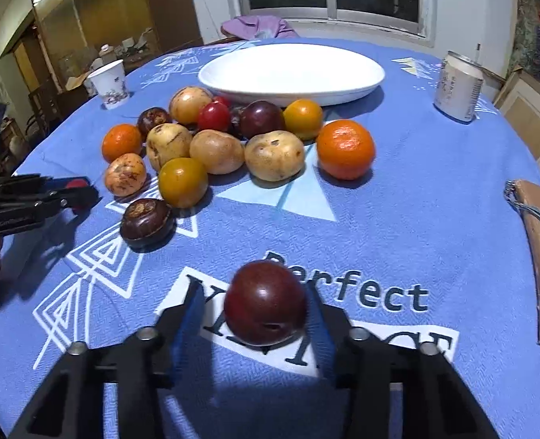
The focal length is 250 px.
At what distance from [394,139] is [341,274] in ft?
0.539

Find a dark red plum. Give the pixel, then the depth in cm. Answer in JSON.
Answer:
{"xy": [265, 304], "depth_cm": 9.4}

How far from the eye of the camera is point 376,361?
6.2 cm

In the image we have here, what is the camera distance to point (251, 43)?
520mm

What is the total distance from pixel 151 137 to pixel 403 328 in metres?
0.222

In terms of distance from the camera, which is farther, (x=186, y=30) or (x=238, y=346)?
(x=186, y=30)

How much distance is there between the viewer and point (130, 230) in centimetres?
14.6

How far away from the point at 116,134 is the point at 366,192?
0.239 metres

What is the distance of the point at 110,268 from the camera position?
0.482 ft

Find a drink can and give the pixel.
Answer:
(457, 89)

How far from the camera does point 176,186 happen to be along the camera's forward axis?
0.157m

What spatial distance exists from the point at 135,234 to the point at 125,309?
50mm

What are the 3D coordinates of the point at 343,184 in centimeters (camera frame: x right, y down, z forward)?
(5.6, -2.6, 18.2)

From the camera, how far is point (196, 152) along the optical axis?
0.572 ft

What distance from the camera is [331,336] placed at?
78mm

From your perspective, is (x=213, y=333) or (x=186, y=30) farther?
(x=186, y=30)

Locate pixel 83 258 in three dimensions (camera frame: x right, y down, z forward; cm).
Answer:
(-14.8, 3.1, 15.4)

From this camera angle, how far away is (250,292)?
0.319 feet

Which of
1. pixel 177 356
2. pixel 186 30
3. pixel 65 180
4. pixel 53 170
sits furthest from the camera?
pixel 186 30
